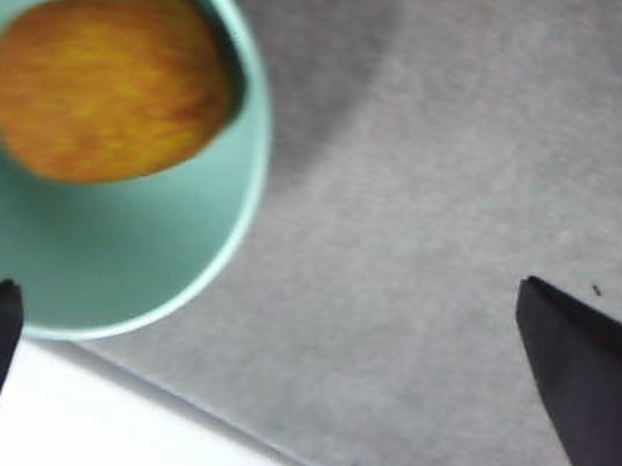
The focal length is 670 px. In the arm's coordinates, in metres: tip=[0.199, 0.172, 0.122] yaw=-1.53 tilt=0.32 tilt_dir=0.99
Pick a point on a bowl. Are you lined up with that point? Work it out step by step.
Bowl: pixel (105, 259)
Where the gripper would land: (350, 175)
Error right in the picture ≈ -0.069 m
Error up in the picture ≈ -0.022 m
Picture right, in the arm's axes = (cos(yaw), sin(yaw)) = (cos(-1.53), sin(-1.53)) = (0.041, -0.999)
Picture up, in the arm's axes = (-sin(yaw), cos(yaw)) = (0.999, 0.041)
Move = error right × picture right + error up × picture up = -0.069 × (0.041, -0.999) + (-0.022) × (0.999, 0.041) = (-0.025, 0.068) m
Goal = tip + move = (0.199, 0.172) + (-0.025, 0.068) = (0.174, 0.240) m
Length of the move = √((-0.025)² + 0.068²) = 0.072 m
Lined up (within 0.02 m)? 0.072 ≥ 0.02, so no
